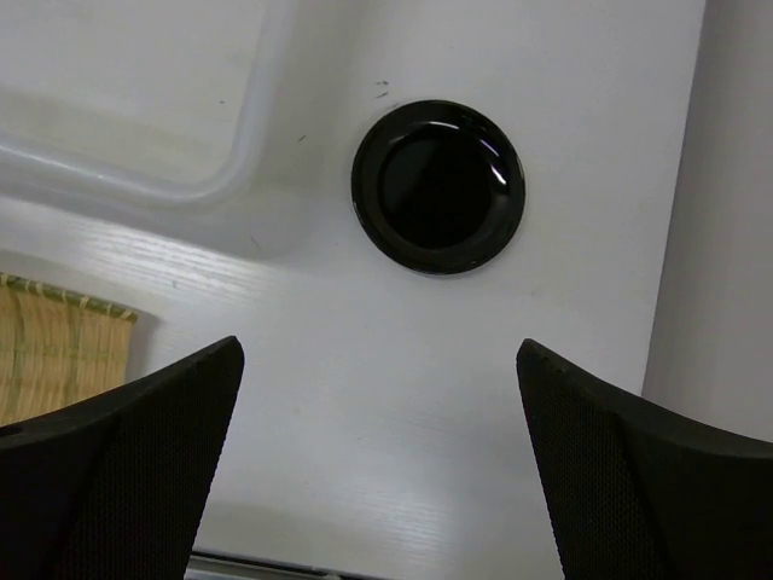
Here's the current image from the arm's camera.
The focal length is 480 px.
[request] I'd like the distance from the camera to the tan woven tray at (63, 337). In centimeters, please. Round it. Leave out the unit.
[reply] 35
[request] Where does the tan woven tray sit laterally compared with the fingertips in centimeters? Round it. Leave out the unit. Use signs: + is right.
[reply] -24
